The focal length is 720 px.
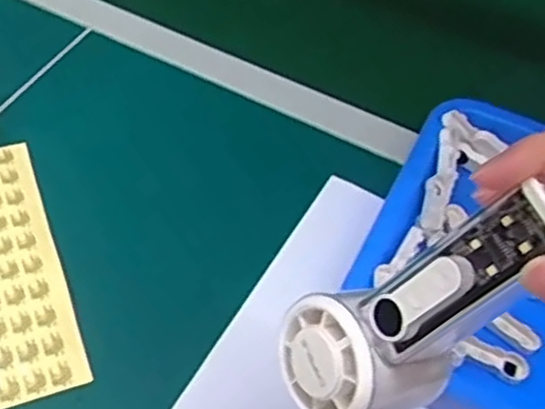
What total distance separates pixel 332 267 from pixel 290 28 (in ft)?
1.35

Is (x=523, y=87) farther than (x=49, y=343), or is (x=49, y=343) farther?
(x=523, y=87)

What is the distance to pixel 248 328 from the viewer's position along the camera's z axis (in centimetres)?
50.5

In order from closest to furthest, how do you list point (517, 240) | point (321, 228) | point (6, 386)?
1. point (517, 240)
2. point (6, 386)
3. point (321, 228)

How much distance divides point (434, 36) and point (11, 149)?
19.33 inches

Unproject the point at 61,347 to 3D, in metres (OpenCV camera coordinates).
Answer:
(-0.143, 0.097, 0.477)

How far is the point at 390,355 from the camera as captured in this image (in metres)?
0.31

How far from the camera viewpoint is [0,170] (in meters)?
0.56

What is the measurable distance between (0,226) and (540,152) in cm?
40.1

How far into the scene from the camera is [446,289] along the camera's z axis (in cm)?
28.3

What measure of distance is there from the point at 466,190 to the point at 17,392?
1.246ft

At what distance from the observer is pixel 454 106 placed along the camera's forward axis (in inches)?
24.48

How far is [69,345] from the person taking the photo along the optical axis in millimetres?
479

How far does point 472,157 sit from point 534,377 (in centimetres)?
19.0

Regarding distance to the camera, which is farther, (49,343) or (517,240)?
(49,343)

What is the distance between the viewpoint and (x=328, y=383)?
1.050 ft

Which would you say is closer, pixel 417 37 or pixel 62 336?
pixel 62 336

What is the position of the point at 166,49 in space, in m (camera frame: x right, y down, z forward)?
(-0.102, -0.149, 0.680)

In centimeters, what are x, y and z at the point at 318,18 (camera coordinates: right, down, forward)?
(5.3, -22.3, 86.6)

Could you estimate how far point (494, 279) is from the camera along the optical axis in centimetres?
27.5

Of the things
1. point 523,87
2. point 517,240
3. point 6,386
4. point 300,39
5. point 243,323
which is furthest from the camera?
point 300,39

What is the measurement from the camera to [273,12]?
857mm

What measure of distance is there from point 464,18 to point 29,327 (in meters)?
0.55
